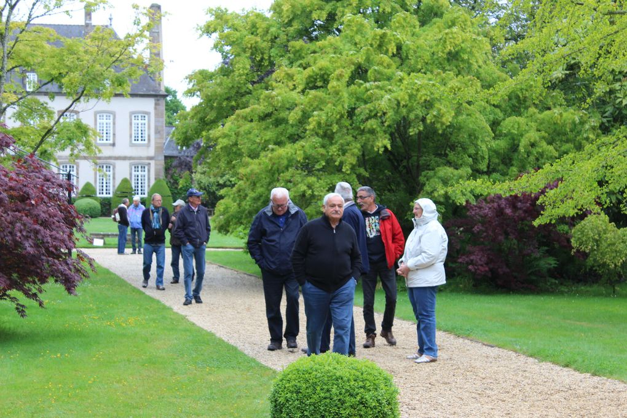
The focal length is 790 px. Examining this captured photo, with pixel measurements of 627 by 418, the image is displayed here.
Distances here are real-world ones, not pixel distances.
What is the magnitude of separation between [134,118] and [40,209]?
48.4 m

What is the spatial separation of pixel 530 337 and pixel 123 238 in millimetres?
17883

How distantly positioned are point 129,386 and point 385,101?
34.3ft

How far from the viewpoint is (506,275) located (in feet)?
58.1

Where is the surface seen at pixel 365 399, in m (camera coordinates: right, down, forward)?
(0.33, 1.20, 4.95)

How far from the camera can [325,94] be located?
56.9ft

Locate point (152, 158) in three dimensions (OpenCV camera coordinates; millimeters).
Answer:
(-11605, -3661, 56875)

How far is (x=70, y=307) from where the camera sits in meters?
12.8

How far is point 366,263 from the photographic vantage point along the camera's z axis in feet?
30.7

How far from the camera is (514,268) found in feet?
58.3

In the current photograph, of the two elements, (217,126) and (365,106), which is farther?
(217,126)

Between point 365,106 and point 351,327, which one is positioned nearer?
point 351,327

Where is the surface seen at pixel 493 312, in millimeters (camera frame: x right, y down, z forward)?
(3190, 1831, 13930)

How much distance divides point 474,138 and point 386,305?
859 cm

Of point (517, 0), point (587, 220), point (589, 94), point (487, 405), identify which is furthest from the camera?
point (589, 94)

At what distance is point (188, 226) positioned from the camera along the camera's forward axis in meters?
13.8

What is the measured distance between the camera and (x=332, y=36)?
19281mm

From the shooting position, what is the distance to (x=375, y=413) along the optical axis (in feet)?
16.2

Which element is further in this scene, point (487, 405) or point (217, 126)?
point (217, 126)

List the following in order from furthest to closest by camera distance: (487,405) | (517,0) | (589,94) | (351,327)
(589,94) → (517,0) → (351,327) → (487,405)

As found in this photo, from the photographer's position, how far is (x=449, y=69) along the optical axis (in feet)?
60.0

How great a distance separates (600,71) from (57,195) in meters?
8.29

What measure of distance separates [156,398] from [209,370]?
123 centimetres
